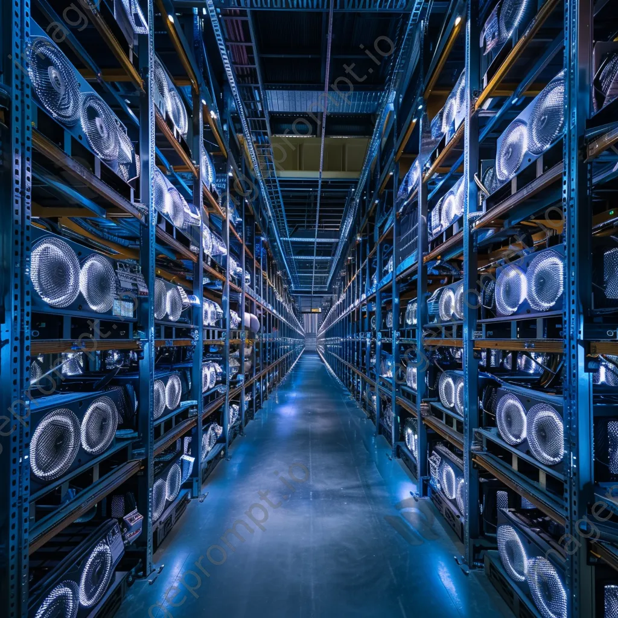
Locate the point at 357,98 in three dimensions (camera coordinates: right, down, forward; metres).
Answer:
(0.90, -3.90, 6.57)

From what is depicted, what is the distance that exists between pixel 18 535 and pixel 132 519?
3.99 feet

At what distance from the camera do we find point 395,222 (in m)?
5.53

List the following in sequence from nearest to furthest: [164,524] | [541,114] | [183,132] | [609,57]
[609,57] < [541,114] < [164,524] < [183,132]

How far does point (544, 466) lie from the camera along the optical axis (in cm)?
210

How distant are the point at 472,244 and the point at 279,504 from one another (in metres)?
3.43

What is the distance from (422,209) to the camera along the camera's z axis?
4.22m

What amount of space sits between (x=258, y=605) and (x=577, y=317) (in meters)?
2.76

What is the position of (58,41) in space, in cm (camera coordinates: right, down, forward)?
(-156, -167, 222)

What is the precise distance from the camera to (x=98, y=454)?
232 centimetres

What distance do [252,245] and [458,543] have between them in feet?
22.1

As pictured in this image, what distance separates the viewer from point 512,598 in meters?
2.42

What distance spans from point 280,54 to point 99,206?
4888 millimetres

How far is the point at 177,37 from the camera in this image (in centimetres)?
353

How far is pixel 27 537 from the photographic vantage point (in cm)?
159

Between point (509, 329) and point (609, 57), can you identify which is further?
point (509, 329)

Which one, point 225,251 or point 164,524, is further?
point 225,251

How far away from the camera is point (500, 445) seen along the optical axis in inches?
103

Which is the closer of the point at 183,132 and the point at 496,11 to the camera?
the point at 496,11

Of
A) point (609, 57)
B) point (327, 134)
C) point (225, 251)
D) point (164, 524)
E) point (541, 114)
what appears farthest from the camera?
point (327, 134)

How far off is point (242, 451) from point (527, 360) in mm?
4493

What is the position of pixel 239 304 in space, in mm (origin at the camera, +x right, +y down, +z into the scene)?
(-1491, -97, 7598)

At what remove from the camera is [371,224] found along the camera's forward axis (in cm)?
829
